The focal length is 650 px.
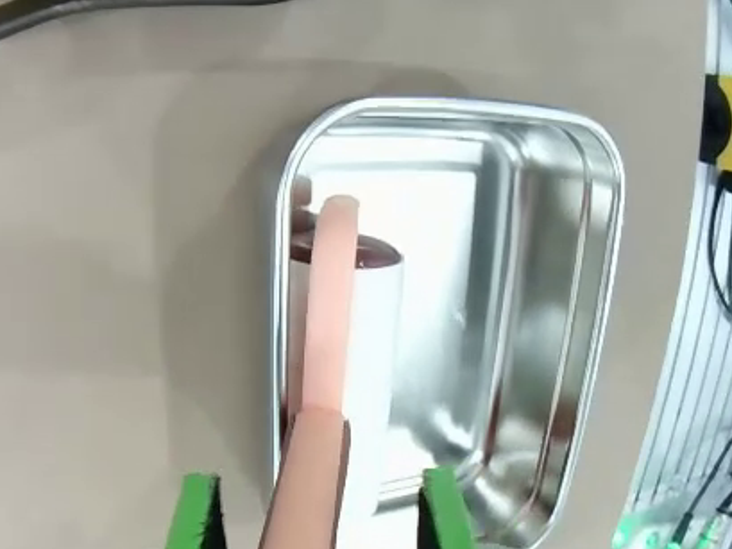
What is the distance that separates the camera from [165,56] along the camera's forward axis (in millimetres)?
199

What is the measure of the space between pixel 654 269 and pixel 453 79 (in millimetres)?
154

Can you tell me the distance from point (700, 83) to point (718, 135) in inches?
8.98

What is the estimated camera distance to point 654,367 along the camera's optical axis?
33.9cm

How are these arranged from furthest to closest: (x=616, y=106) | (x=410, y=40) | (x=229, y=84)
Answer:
1. (x=616, y=106)
2. (x=410, y=40)
3. (x=229, y=84)

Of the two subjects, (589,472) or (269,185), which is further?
(589,472)

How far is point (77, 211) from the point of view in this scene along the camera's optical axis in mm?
201

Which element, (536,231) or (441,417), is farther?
(441,417)

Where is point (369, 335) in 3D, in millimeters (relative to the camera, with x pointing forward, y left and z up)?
(196, -1, -18)

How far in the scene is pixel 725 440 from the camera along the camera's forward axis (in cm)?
66.6

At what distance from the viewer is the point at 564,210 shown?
0.24 meters

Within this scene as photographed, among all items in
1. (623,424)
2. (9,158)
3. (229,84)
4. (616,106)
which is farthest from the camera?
(623,424)

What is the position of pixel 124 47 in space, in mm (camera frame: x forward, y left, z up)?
(193, 76, 75)

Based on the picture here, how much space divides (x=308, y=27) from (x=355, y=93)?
0.096ft

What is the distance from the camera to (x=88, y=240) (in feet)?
0.67

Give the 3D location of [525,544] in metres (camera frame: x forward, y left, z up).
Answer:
(0.254, -0.069, -0.113)

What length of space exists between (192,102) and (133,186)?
3.4 centimetres

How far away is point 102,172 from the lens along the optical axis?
0.659ft

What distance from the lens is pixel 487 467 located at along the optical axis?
289 millimetres

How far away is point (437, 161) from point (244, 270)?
0.277 ft

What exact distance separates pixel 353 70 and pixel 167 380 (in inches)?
5.18

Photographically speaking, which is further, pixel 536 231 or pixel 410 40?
pixel 536 231

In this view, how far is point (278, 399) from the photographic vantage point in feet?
0.62
